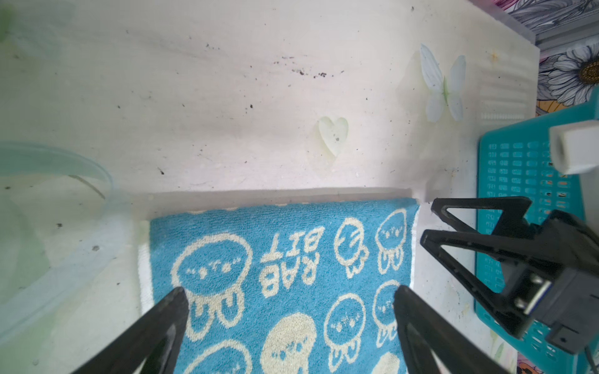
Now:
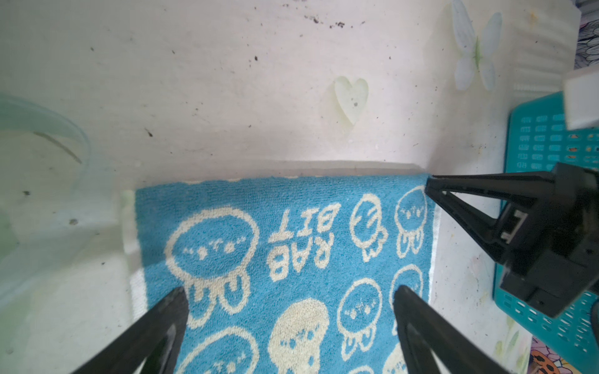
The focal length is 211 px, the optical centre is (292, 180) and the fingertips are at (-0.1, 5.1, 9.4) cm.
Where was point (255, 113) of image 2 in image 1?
[250, 151]
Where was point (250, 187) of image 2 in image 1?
[246, 215]
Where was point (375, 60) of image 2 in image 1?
[353, 102]
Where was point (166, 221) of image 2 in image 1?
[174, 246]
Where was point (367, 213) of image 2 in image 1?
[350, 235]
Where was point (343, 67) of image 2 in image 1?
[325, 109]
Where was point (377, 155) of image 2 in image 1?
[358, 182]
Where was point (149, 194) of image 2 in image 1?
[161, 224]
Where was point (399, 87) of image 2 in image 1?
[376, 122]
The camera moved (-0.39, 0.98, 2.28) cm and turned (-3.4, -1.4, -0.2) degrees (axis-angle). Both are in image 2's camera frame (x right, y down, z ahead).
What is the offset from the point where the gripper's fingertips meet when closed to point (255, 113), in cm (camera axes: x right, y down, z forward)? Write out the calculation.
In image 1: (250, 151)
Lens distortion: small
Without the rotation = (250, 151) rotated by (3.4, 1.4, 0.2) degrees = (255, 138)
Parallax in y = 138 - 113 = 25 px
Pixels from centre = 138 - 180 = -42 px
Depth = (focal length · move down - pixels from centre · move ahead) / parallax = (211 · 0.98 - (-42) · 2.28) / 25 = (206.78 - (-95.76)) / 25 = 302.54 / 25 = 12.1 cm
Right of the camera ≈ -2.1 cm
Down from the camera ≈ -3.6 cm
From the fingertips = (right, down, depth) - fingertips = (-2.1, -3.6, 12.1) - (-0.1, 5.1, 9.4) = (-2.0, -8.7, 2.7) cm
Between the fingers? no
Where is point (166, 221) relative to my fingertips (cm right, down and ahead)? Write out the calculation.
In image 1: (174, 246)
Lens distortion: small
Without the rotation = (174, 246) rotated by (3.4, 1.4, 0.2) degrees = (182, 231)
Parallax in x = 182 - 166 = 16 px
Pixels from centre = 182 - 292 = -110 px
Depth = (focal length · move right - pixels from centre · move ahead) / parallax = (211 · (-0.39) - (-110) · 2.28) / 16 = (-82.29 - (-250.8)) / 16 = 168.51 / 16 = 10.5 cm
Right of the camera = (x - centre x) · depth / focal length = (166 - 292) · 10.5 / 211 = -6.3 cm
Down from the camera = (y - centre y) · depth / focal length = (221 - 180) · 10.5 / 211 = 2.0 cm
From the fingertips = (right, down, depth) - fingertips = (-6.3, 2.0, 10.5) - (-0.1, 5.1, 9.4) = (-6.2, -3.1, 1.1) cm
Between the fingers? no
